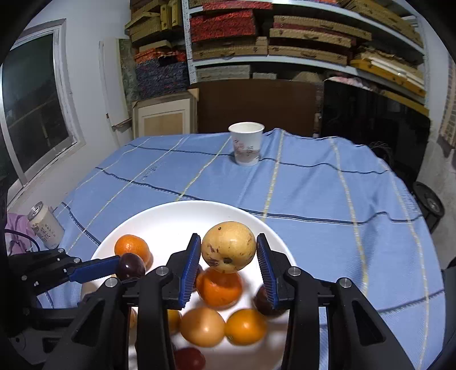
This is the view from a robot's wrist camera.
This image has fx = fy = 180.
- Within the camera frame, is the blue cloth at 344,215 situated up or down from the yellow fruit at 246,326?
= up
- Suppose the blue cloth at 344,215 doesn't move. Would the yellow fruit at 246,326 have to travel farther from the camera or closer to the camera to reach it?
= farther
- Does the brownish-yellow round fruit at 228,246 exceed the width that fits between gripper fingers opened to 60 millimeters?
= nope
